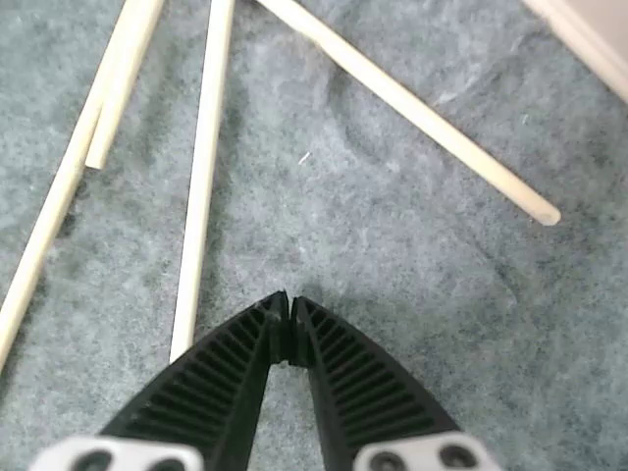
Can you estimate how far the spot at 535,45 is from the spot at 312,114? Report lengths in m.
0.066

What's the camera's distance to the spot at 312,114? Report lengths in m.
0.128

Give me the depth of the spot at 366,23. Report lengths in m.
0.126

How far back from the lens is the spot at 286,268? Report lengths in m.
0.131

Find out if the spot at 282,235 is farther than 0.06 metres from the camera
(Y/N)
Y

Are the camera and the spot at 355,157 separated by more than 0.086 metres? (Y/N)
Y

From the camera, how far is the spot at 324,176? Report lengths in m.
0.129

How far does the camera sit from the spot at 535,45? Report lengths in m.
0.126

